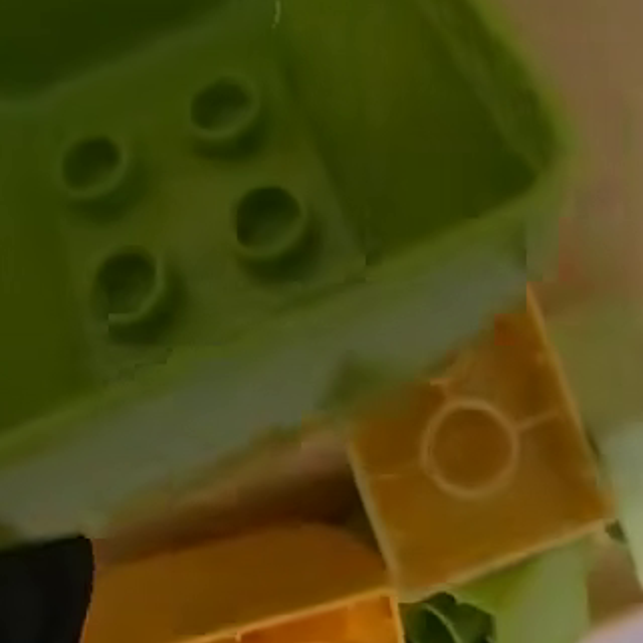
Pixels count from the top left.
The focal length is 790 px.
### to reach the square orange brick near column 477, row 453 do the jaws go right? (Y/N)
Y.

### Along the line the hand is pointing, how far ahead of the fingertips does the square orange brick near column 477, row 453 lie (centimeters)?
1.6 centimeters.

